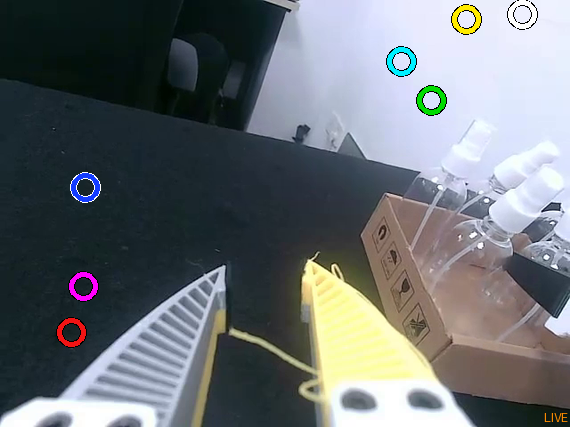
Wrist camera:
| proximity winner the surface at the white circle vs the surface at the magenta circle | The surface at the magenta circle |
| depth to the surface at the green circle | 1107 mm |
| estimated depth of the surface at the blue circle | 304 mm |
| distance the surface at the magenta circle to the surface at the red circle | 31 mm |
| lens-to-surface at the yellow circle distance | 1006 mm |
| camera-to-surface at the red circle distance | 218 mm |
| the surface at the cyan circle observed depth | 1259 mm |
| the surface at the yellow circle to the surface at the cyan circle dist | 267 mm |
